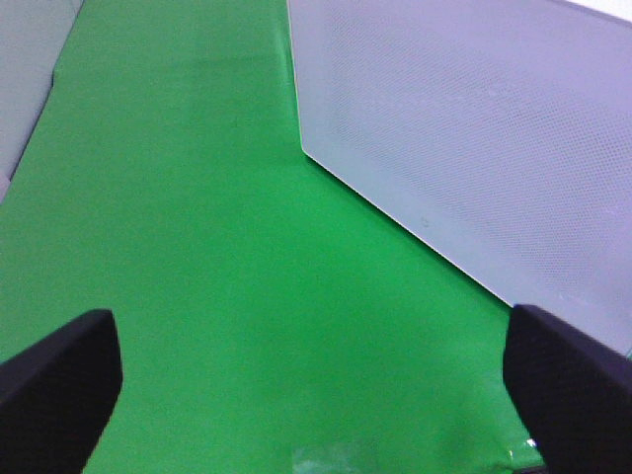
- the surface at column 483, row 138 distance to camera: 33.4 cm
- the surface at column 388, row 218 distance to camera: 49.1 cm
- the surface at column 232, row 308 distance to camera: 43.4 cm
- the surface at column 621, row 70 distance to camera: 24.3 cm
